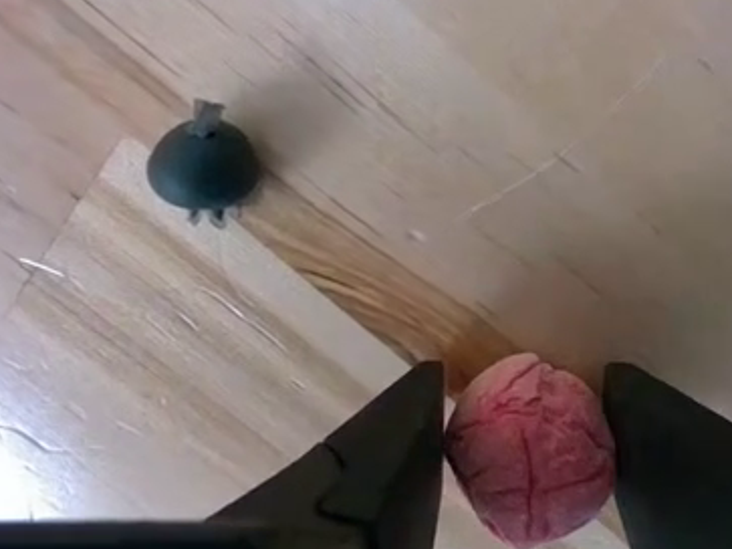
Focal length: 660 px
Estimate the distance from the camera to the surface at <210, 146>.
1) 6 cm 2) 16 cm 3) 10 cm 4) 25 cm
3)

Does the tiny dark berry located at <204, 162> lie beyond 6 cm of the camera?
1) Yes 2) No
1)

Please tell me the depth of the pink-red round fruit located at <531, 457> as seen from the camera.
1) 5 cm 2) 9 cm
2)

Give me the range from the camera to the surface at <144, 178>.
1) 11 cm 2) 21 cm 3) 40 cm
1)

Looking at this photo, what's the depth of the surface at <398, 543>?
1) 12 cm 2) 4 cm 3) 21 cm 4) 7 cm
4)

